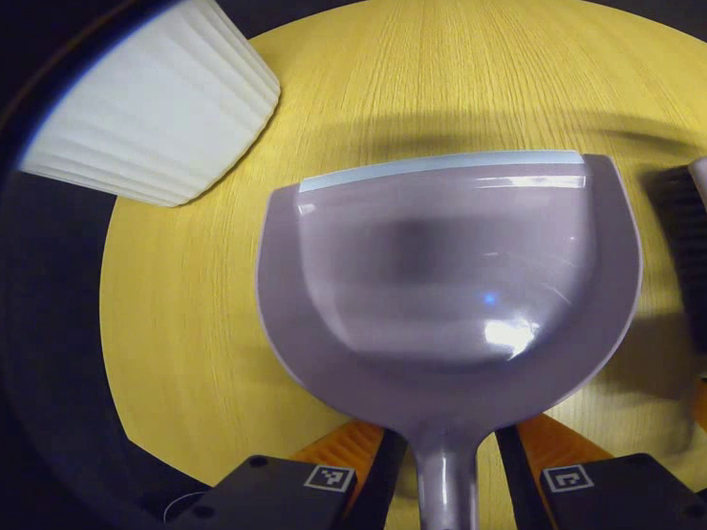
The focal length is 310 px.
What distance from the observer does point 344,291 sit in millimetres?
161

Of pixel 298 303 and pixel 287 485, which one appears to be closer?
pixel 287 485

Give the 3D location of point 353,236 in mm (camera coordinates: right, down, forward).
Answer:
(0, -17, 163)

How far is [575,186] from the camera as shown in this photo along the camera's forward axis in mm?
120

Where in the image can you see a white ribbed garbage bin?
(154, 109)

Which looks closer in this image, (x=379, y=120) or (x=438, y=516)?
(x=438, y=516)

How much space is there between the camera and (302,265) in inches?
6.62

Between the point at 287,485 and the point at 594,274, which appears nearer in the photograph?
the point at 287,485

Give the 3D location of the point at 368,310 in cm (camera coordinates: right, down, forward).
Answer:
(0.7, 2.6, 15.4)

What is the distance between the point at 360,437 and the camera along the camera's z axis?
10.4cm

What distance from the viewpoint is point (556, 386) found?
91 mm

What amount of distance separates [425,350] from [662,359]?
0.478ft

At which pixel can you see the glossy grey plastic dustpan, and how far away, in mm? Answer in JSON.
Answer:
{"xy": [450, 271], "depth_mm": 144}

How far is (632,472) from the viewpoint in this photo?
0.038 metres

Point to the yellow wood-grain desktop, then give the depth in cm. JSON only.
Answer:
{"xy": [450, 72], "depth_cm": 18.9}

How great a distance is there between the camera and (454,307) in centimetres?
14.0

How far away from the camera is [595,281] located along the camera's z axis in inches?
4.28

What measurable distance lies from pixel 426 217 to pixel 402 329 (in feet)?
0.214

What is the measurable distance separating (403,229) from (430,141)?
0.079 m
